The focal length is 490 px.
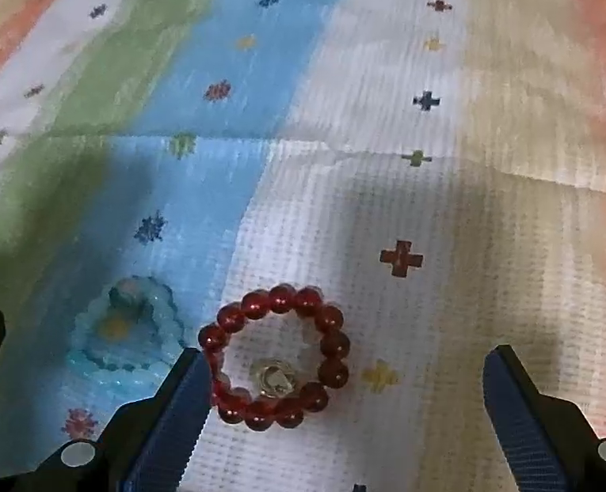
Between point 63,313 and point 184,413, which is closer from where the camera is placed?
point 184,413

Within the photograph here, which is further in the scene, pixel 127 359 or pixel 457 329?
pixel 127 359

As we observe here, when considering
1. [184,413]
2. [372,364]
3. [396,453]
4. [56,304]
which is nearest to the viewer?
[184,413]

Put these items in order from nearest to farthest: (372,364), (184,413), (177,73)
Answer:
1. (184,413)
2. (372,364)
3. (177,73)

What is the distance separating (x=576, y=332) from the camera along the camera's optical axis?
0.644ft

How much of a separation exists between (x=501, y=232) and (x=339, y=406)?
0.377ft

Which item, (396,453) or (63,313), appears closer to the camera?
(396,453)

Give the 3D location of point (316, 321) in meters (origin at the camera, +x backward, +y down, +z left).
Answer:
(-0.223, 0.035, -0.006)

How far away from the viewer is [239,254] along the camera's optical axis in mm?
250

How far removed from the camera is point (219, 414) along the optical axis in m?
0.210

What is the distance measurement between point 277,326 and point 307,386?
3.3 centimetres

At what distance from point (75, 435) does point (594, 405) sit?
24.9 centimetres

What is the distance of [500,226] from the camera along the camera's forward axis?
229 mm

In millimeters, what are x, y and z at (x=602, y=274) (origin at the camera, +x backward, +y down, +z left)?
(-207, 14, -146)

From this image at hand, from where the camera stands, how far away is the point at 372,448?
0.191m

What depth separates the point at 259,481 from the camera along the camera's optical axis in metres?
0.193

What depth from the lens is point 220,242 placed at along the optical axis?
0.255 meters

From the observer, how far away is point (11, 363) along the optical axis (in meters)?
0.239

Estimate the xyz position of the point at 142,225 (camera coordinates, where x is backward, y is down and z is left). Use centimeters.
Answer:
(-27.3, -1.1, 9.3)

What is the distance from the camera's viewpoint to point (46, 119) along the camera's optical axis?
1.130 ft

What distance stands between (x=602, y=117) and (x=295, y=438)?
25.7 cm

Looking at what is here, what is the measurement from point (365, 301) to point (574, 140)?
6.22 inches

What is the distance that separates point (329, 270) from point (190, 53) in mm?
224
